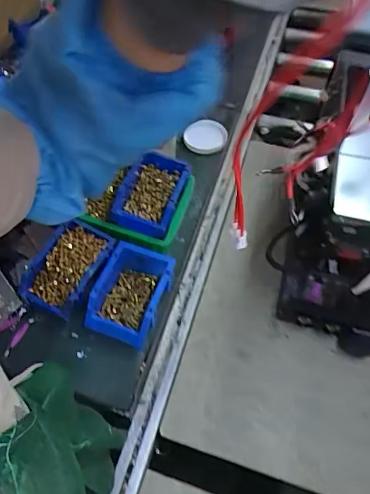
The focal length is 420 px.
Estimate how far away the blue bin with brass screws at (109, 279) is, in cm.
71.9
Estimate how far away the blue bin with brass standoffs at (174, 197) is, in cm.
79.7
